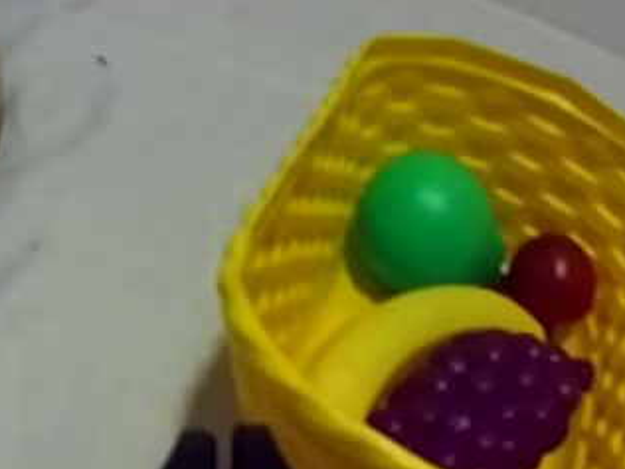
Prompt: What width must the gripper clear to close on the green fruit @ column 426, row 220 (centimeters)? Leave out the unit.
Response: 6.6

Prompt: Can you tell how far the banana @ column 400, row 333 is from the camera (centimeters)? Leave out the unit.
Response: 31.5

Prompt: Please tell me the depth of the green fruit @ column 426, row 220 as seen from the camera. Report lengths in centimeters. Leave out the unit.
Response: 33.0

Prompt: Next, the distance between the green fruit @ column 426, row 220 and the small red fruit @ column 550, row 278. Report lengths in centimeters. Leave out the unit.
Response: 6.9

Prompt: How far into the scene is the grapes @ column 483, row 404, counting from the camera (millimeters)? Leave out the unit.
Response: 278

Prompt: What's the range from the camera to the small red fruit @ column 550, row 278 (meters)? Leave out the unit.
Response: 0.342

